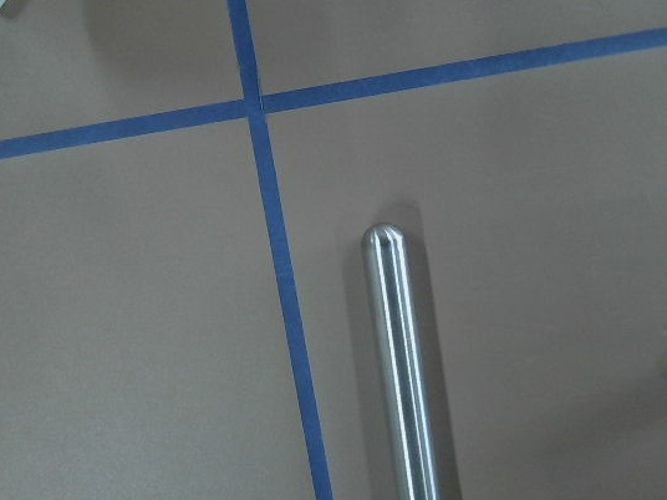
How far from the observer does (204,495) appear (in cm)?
33.7

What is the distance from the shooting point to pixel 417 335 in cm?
31.0

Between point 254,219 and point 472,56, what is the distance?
14.5cm

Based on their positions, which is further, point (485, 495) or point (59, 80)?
point (485, 495)

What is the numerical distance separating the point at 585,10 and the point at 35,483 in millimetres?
402

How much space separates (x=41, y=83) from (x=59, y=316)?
12.7cm

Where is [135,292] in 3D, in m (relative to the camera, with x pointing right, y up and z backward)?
(-0.110, -0.024, -0.322)

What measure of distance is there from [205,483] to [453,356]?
159 millimetres

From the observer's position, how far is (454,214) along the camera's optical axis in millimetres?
314

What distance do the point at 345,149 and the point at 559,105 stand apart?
11.6 centimetres

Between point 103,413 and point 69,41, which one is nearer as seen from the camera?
point 69,41

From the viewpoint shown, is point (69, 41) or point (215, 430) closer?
point (69, 41)

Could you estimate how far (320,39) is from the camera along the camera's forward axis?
30.3cm

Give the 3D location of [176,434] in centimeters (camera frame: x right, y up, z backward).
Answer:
(-9.0, -10.5, -33.2)

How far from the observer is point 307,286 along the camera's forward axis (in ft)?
1.051

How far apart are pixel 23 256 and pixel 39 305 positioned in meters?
0.028

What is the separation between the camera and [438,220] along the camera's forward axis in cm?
31.4

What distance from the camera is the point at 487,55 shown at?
0.303 meters

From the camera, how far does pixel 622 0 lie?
0.298 m

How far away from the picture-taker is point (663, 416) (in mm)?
326

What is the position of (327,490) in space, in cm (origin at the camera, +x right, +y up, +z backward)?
(-0.3, -13.8, -33.6)
